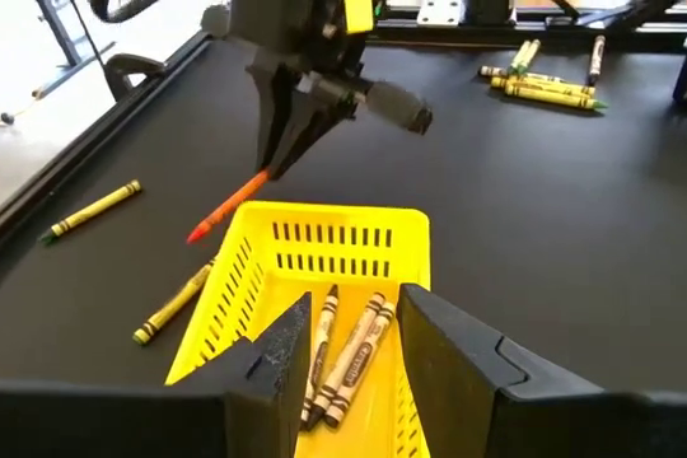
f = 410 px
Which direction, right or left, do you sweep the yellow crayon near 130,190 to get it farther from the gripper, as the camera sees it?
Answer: left
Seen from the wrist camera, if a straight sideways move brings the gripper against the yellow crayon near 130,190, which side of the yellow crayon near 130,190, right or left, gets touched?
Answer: right
